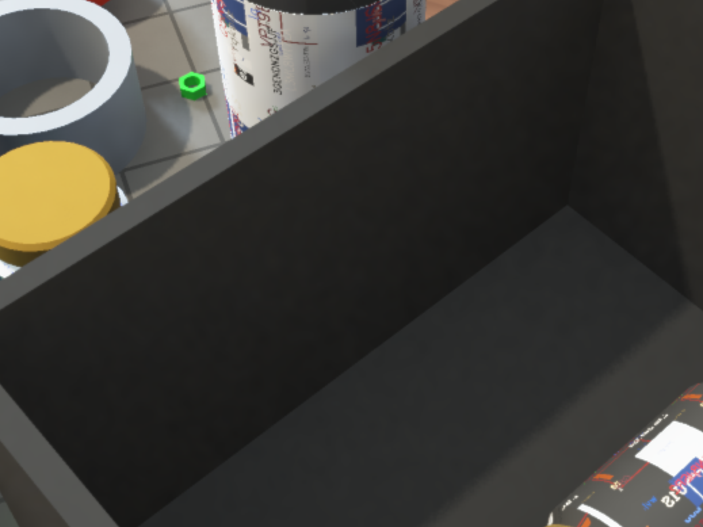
Looking through the camera, the nut located at x=193, y=80 is about 25.8 inches away.
In this image, the depth of the spot at x=374, y=48 is roughly 19.0 inches.
Relative to the camera, the spot at x=579, y=477 sits at a depth of 20.1 inches.
